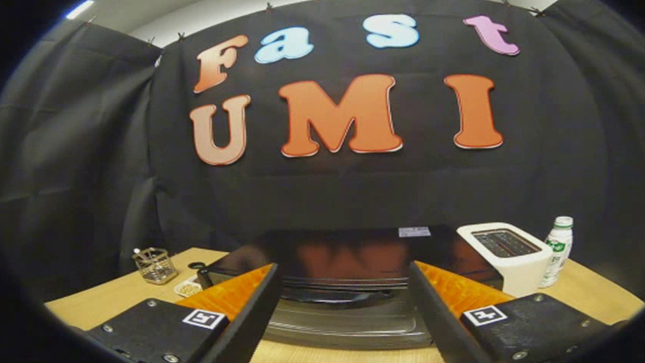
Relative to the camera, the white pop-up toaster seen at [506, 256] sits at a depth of 30.1 cm.
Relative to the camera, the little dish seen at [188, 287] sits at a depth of 46.4 cm.
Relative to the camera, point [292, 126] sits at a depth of 78.8 cm.
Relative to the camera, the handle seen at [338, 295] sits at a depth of 23.5 cm.
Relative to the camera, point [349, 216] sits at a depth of 78.5 cm.
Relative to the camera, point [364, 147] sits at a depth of 74.8 cm.
